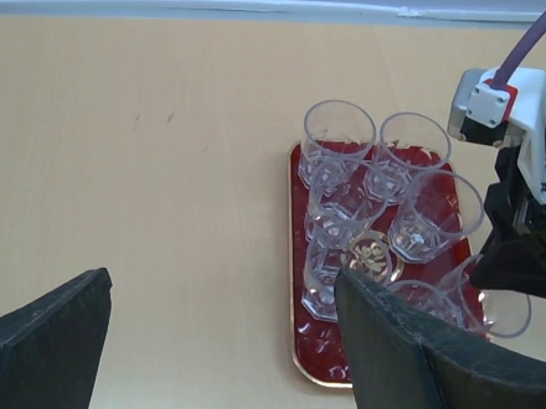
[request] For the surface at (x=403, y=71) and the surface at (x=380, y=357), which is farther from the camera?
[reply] surface at (x=403, y=71)
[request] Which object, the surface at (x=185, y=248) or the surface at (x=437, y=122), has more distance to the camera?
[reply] surface at (x=437, y=122)
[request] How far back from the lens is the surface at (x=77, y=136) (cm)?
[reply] 46.5
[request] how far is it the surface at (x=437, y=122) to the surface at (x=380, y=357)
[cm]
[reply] 47.9
